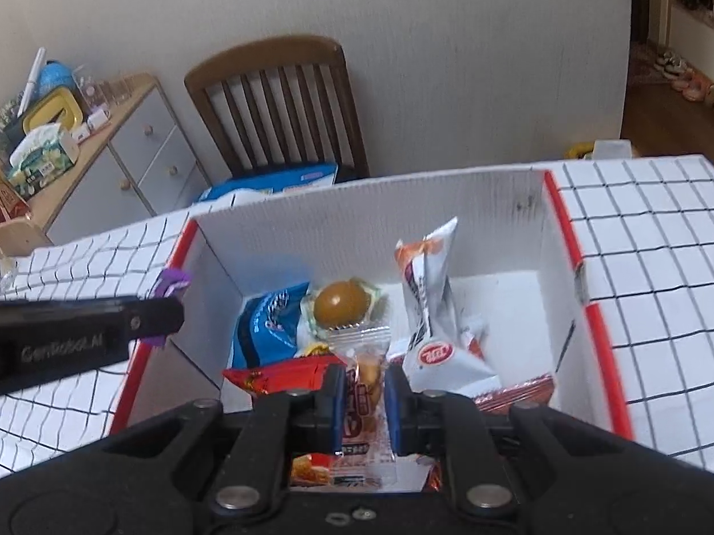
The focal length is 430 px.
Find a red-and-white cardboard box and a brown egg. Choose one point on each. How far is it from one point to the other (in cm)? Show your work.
Red-and-white cardboard box: at (516, 271), depth ≈ 34.3 cm
Brown egg: at (341, 304), depth ≈ 33.2 cm
Offset across the image ≈ 14.8 cm
Depth offset = 34.3 − 33.2 = 1.1 cm
Distance = √(offset across the image² + depth offset²) = √(14.8² + 1.1²) = 14.8 cm
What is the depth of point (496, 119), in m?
1.077
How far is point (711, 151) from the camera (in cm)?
141.9
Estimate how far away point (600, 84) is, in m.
0.966
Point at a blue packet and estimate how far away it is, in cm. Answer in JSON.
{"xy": [268, 323], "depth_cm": 32.0}
